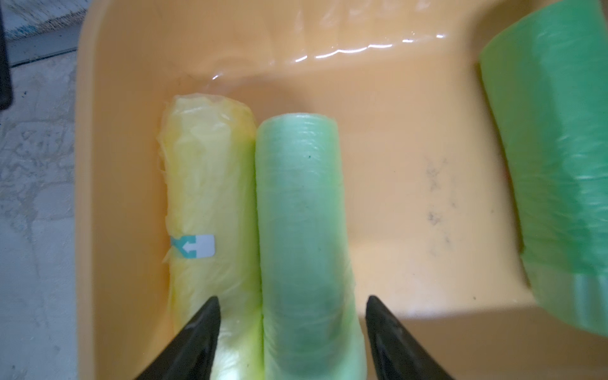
Measuring sideways from the green roll @ (543, 61), which edge of the frame, right or left, could a ruler reach only in the longest distance?
Left.
If the hand sits mid-frame, which side of it, left or right, has more room to spare because of the yellow roll @ (207, 133)?
Right.
Were the wrist camera rolled upside down about its lens axis, would the yellow roll @ (207, 133) show up to the right or left of the green roll @ (543, 61)?
Right.
